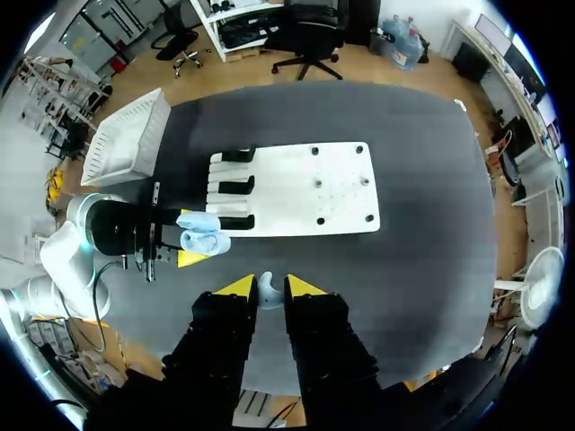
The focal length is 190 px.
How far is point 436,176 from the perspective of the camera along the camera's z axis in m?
0.27

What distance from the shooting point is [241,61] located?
57.37 inches

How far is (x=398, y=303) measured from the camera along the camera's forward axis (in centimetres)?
24.8

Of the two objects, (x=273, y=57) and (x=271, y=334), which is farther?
(x=273, y=57)

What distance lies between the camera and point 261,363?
0.866 ft

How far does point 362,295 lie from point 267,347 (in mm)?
186

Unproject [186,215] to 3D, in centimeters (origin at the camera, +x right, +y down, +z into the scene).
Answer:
(-8.8, 0.6, 17.0)

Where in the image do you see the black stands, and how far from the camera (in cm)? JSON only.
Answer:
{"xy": [235, 188], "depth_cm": 30.4}

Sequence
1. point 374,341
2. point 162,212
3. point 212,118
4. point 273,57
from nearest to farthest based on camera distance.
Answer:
point 162,212, point 374,341, point 212,118, point 273,57

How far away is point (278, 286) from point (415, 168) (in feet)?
1.08

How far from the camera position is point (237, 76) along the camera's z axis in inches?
55.25

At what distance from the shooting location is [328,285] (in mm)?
276

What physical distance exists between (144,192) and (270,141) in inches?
12.79

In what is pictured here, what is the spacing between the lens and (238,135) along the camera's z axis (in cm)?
35.9

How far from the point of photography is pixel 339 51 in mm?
1283

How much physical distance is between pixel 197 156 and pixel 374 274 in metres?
0.41

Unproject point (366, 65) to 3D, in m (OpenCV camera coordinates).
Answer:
(0.806, -1.306, 1.209)

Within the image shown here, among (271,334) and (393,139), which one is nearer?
(271,334)

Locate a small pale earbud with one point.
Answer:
[268,293]
